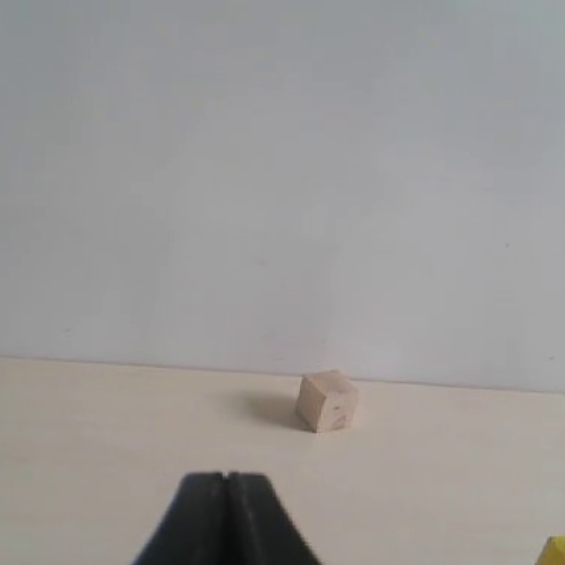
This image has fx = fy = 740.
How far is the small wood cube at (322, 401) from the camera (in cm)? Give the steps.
Real size: about 5.6 cm
Edges: (297, 401), (358, 401)
Size in the image = 358 - 297 = 61 px
Depth = focal length * real size / size in the image = 740 * 5.6 / 61 = 67.9 cm
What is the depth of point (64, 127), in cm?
61.4
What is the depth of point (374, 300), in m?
0.736
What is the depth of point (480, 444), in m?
0.710
